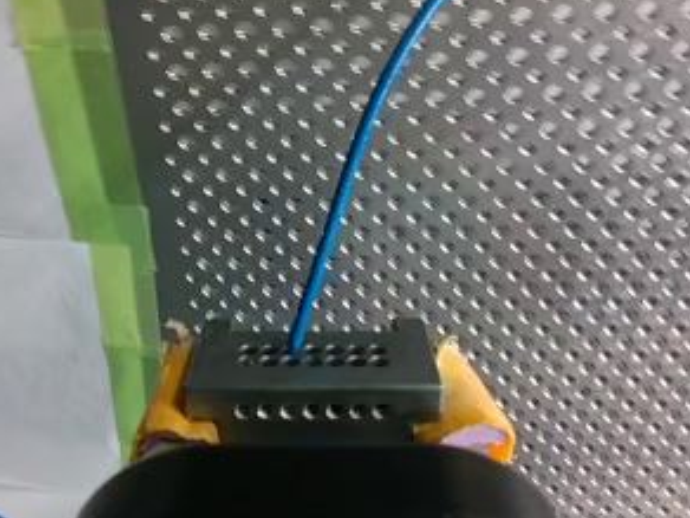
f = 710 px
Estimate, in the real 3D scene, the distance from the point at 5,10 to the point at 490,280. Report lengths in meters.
distance from the point at 5,10 to the point at 490,280 is roughly 0.31 m
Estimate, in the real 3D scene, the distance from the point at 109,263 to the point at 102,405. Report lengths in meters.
distance from the point at 109,263 to the point at 102,405 is roughly 0.13 m
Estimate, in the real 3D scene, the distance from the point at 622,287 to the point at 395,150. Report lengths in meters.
distance from the point at 622,287 to the point at 395,150 is roughly 0.16 m
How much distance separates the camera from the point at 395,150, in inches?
Seen from the camera, the point at 395,150 lies at a depth of 16 in.
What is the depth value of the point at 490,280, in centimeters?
Seen from the camera, the point at 490,280 lies at a depth of 44 cm.
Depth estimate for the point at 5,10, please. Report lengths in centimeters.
The range from the camera to the point at 5,10 is 37 cm.
